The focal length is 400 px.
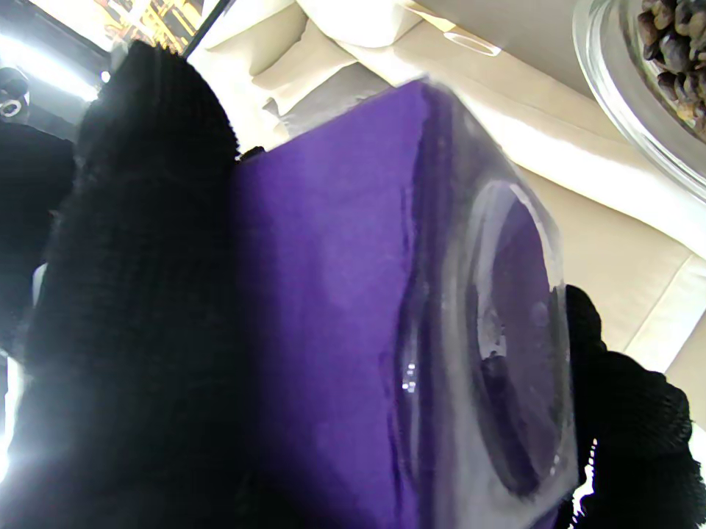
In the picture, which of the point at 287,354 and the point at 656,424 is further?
the point at 656,424

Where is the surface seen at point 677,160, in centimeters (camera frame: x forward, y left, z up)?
(12.6, -10.9, 3.5)

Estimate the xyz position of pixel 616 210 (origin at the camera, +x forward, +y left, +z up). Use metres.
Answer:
(0.380, -0.263, 0.054)

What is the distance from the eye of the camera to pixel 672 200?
0.34 m

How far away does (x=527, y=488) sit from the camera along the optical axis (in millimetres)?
73

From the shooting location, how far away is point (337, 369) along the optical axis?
2.29 inches

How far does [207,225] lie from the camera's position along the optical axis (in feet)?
0.22

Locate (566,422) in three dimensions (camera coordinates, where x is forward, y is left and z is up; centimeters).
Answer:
(8.9, -5.0, -3.7)

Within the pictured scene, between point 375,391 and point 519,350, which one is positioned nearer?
point 375,391

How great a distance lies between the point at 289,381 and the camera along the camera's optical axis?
0.06m

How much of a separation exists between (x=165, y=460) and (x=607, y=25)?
15.0 centimetres

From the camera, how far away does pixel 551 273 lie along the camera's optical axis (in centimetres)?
8.9

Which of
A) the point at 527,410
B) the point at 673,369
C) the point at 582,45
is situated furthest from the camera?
the point at 673,369

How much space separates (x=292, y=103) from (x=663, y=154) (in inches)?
33.02

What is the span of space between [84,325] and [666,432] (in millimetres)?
119

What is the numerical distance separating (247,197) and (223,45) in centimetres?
103.6

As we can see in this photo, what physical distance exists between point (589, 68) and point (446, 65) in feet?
1.97

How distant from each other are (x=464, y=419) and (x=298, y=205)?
4.3 cm

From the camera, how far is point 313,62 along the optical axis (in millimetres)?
907

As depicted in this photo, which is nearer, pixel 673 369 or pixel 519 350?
pixel 519 350

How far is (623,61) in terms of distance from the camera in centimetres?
12.3

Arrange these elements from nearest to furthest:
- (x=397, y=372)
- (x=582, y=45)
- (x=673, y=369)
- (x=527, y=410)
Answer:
(x=397, y=372) → (x=527, y=410) → (x=582, y=45) → (x=673, y=369)

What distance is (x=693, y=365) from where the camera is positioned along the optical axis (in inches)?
12.07
